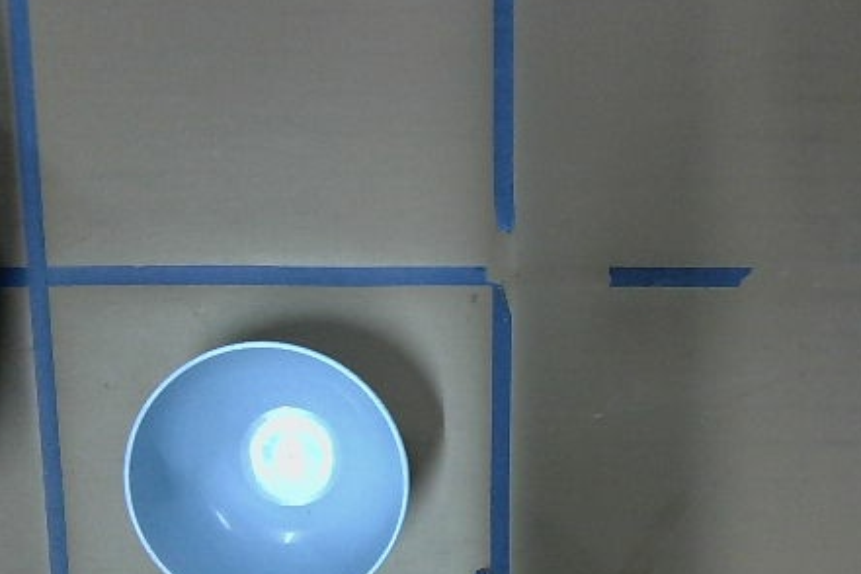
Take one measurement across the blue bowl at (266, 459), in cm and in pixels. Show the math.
Physical span ≈ 13.3 cm
Opposite edges: (125, 479), (409, 479)
Span in pixels = 409 − 125 = 284 px
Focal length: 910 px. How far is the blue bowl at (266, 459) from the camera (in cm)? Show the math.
Distance from the camera = focal length × physical span ÷ span in pixels = 910 × 13.3 ÷ 284 = 42.6 cm
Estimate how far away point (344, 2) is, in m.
0.426
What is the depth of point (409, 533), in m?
0.484
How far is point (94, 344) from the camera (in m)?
0.460
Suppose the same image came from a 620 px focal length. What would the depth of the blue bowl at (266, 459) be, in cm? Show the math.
Distance from the camera = focal length × physical span ÷ span in pixels = 620 × 13.3 ÷ 284 = 29.0 cm
